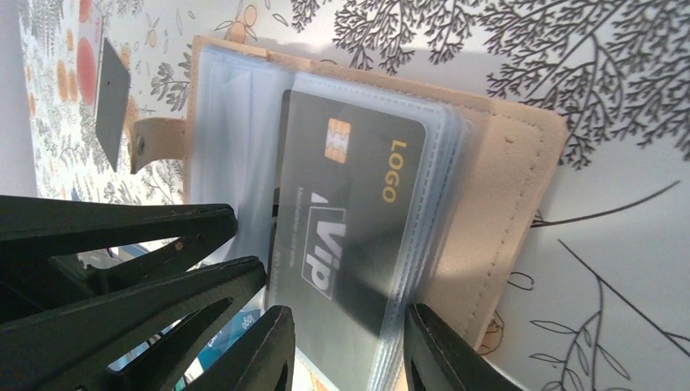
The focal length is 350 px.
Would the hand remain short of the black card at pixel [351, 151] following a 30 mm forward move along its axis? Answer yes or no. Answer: no
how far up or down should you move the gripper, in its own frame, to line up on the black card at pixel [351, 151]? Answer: 43 mm up
